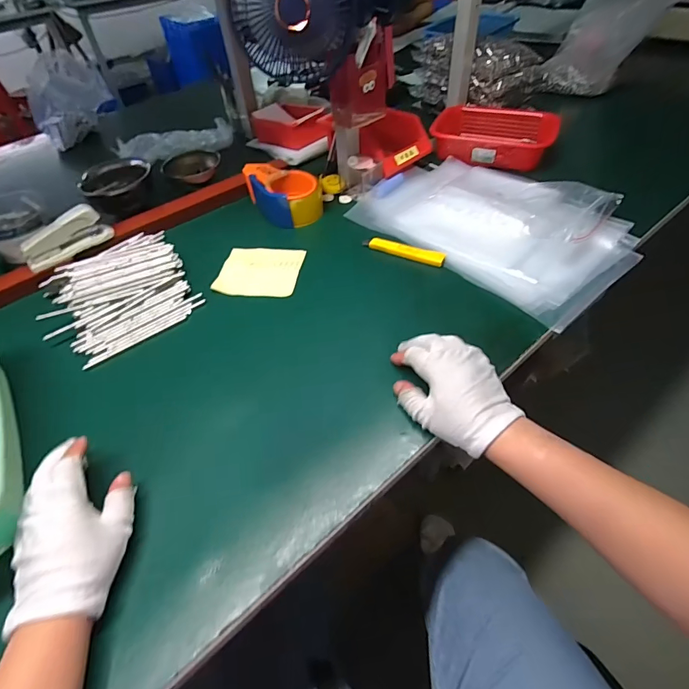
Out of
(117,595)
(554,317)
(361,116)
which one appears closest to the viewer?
(117,595)

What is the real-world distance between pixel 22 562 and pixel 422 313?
18.73 inches

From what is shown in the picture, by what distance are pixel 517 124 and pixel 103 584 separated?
3.020 feet

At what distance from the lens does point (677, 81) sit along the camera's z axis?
121.6 centimetres

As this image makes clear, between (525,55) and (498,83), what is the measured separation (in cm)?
8.9

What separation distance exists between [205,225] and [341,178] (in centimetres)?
24.9

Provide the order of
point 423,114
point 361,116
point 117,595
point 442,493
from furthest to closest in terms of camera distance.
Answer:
point 442,493 → point 423,114 → point 361,116 → point 117,595

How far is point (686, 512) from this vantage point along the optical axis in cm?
30.4

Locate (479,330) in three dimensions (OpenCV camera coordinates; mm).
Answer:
(168, -19, 502)

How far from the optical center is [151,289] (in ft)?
1.820

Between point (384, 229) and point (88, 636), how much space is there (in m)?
0.569

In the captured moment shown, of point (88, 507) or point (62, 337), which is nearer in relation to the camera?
point (88, 507)

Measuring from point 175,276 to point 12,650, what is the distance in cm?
41.7

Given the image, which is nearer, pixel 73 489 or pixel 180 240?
pixel 73 489

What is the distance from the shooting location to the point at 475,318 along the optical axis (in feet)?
1.681

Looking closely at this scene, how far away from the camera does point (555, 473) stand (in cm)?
34.7

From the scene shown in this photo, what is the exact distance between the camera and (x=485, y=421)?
0.379 metres

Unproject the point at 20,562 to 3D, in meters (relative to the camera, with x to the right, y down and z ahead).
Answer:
(-0.257, 0.172, 0.327)

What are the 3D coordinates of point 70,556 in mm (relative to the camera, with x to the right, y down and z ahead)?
(-213, 164, 322)

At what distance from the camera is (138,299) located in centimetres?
55.0

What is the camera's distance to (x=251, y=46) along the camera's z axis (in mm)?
485

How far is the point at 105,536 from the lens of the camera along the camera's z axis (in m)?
0.340

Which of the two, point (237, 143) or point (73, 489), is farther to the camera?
point (237, 143)
